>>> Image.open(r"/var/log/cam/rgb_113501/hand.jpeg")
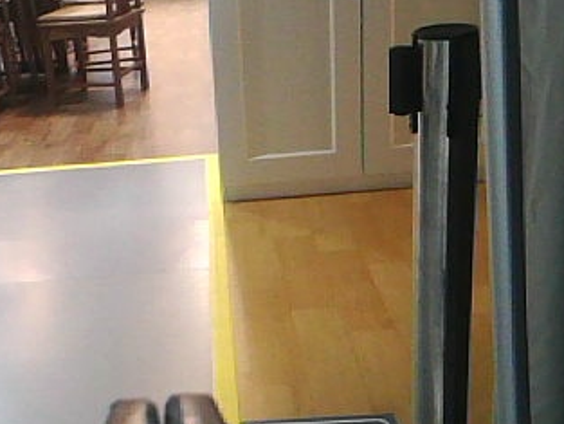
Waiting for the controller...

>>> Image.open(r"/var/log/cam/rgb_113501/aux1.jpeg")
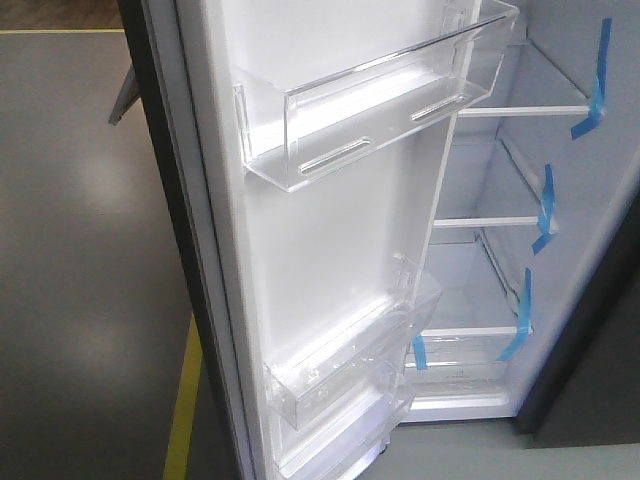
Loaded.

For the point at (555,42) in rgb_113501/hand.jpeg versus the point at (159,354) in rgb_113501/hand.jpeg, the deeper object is the point at (159,354) in rgb_113501/hand.jpeg.
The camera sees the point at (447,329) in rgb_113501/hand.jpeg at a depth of 3.1 ft.
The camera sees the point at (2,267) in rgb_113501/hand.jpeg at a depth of 8.0 ft.
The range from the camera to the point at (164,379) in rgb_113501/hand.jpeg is 6.0 ft.
